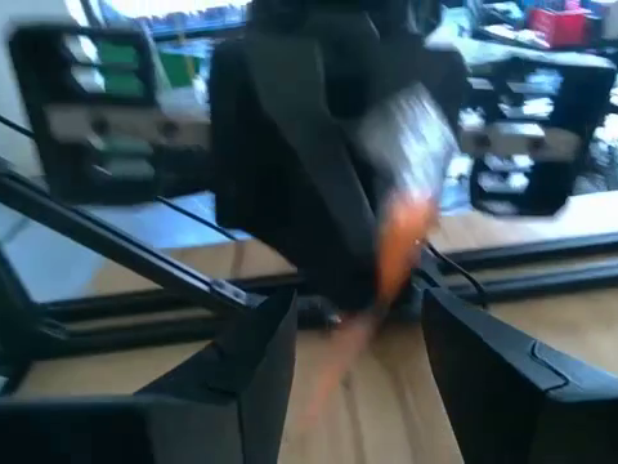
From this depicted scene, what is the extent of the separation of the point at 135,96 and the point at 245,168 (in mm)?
50

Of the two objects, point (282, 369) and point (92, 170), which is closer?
point (282, 369)

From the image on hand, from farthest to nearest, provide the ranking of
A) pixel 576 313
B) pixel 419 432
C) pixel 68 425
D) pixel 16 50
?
pixel 576 313
pixel 419 432
pixel 16 50
pixel 68 425

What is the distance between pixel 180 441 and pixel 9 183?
0.357m

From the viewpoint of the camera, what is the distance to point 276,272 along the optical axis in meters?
0.475

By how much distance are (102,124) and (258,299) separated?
11.56 inches

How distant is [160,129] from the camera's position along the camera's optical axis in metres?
0.141

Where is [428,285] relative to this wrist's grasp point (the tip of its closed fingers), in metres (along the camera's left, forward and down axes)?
(-0.102, 0.296, 0.033)

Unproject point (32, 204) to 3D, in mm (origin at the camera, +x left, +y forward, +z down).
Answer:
(214, 329, -22)

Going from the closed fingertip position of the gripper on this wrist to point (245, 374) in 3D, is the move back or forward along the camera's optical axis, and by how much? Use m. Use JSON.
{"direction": "back", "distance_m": 0.045}

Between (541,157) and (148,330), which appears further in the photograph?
(148,330)

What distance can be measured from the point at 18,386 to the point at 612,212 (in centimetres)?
68.5

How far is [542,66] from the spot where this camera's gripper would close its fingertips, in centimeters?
10.9

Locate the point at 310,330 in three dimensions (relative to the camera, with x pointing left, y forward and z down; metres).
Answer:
(-0.002, 0.415, 0.098)

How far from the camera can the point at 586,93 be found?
14.4 cm

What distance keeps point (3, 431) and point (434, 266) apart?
0.432 metres

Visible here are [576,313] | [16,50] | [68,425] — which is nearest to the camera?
[68,425]

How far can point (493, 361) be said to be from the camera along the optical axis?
69mm

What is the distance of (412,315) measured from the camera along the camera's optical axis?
0.409 metres

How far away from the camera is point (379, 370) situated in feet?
1.194

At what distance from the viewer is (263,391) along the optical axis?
70mm

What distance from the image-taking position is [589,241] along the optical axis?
455mm

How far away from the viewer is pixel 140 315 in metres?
0.448

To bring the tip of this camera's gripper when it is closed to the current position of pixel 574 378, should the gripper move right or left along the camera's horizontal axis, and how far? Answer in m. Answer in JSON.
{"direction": "right", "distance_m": 0.025}

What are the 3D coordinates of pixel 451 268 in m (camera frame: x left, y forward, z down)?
(-0.152, 0.441, 0.039)

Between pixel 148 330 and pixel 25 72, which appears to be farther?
pixel 148 330

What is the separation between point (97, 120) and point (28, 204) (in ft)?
0.793
